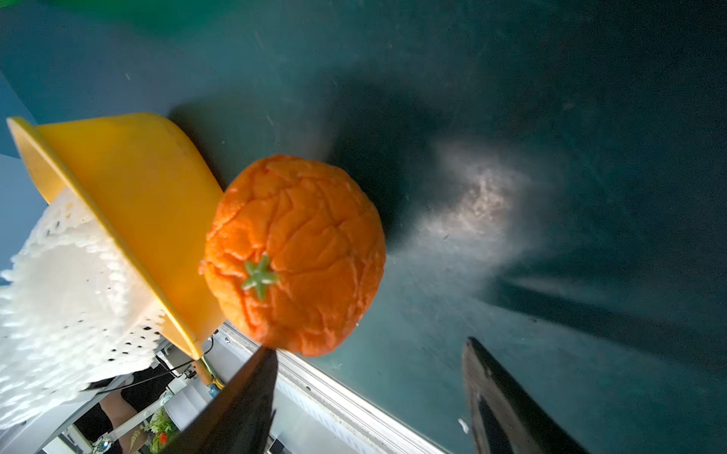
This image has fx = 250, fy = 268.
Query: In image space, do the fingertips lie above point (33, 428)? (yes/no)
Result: yes
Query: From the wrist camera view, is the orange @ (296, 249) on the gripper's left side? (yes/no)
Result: yes
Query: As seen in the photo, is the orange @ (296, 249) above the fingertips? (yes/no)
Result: yes
